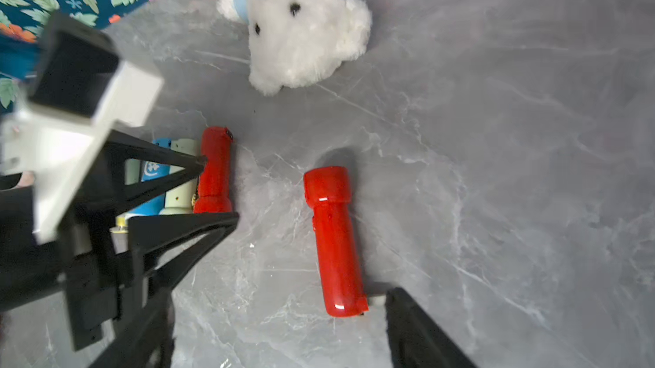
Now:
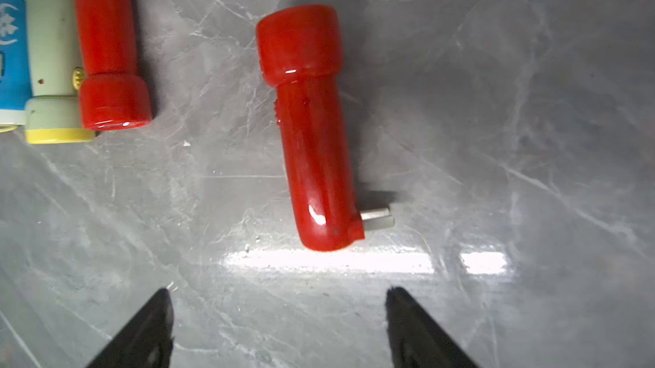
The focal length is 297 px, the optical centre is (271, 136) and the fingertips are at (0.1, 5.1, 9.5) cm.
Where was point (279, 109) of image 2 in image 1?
[315, 222]
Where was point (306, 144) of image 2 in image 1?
[331, 244]
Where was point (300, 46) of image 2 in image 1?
[328, 186]
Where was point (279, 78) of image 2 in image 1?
[315, 203]
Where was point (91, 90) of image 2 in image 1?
[201, 205]
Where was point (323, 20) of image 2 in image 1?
[341, 173]
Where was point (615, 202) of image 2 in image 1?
[524, 291]
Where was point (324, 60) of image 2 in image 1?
[342, 194]
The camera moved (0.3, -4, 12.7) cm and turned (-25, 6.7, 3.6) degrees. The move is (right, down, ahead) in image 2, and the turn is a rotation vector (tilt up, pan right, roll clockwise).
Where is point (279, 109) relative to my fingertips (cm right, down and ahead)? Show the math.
In image 1: (315, 222)
Lens distortion: small, but non-square pixels can throw off triangulation
Estimated depth ≈ 16.2 cm
Right of the camera = (x − centre x) × depth ÷ focal length = (279 − 271) × 16.2 ÷ 297 = 0.4 cm
Down from the camera = (y − centre y) × depth ÷ focal length = (109 − 136) × 16.2 ÷ 297 = -1.5 cm
From the fingertips = (right, down, depth) − fingertips = (0.4, -1.5, 16.2) − (0.1, 5.1, 9.5) = (0.3, -6.6, 6.7) cm
Would closing now pinch that exact spot? no
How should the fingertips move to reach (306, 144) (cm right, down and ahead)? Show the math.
In image 1: (331, 244)
Lens distortion: small, but non-square pixels can throw off triangulation
Estimated depth ≈ 15.5 cm
Right of the camera = (x − centre x) × depth ÷ focal length = (306 − 271) × 15.5 ÷ 297 = 1.8 cm
Down from the camera = (y − centre y) × depth ÷ focal length = (144 − 136) × 15.5 ÷ 297 = 0.4 cm
From the fingertips = (right, down, depth) − fingertips = (1.8, 0.4, 15.5) − (0.1, 5.1, 9.5) = (1.7, -4.7, 6.0) cm
Would closing now pinch that exact spot? no
